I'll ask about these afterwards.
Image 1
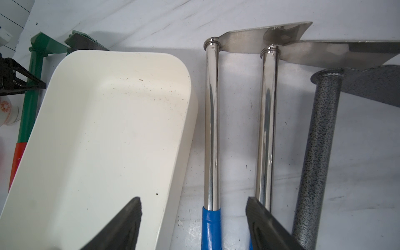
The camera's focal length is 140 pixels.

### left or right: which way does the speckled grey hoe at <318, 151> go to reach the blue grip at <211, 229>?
Left.

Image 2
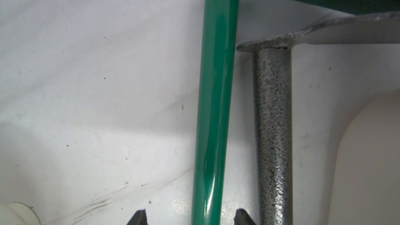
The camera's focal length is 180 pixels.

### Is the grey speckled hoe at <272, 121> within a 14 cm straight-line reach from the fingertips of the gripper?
Yes.

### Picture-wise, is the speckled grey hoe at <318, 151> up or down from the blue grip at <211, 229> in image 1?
Up.

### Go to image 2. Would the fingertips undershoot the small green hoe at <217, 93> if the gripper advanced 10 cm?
No.

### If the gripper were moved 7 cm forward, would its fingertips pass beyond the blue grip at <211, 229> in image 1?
Yes.

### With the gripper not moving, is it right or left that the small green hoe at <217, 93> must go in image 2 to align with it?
Left.

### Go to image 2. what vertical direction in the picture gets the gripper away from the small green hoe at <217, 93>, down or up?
Down.

